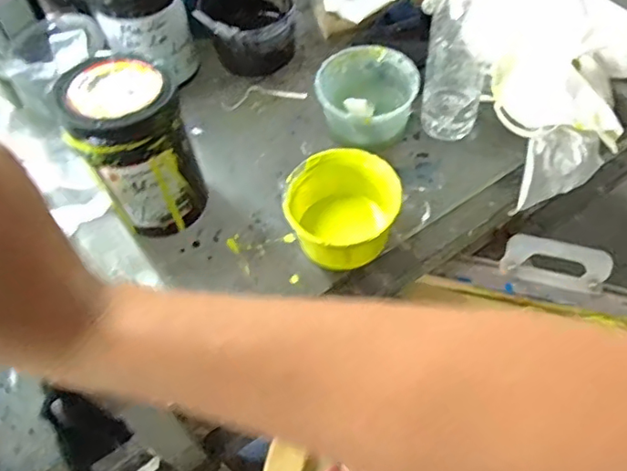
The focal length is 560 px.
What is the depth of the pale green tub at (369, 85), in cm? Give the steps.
Edge pixels: (313, 85), (421, 85)
Physical size ≈ 12.7 cm
Size in pixels = 421 − 313 = 108 px
Distance from the camera = focal length × physical size / size in pixels = 560 × 12.7 / 108 = 65.9 cm
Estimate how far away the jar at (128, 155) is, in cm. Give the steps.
Edge pixels: (104, 55), (157, 236)
Physical size ≈ 19.1 cm
Size in pixels = √((157 − 104)² + (236 − 55)²) = 189 px
Distance from the camera = focal length × physical size / size in pixels = 560 × 19.1 / 189 = 56.6 cm
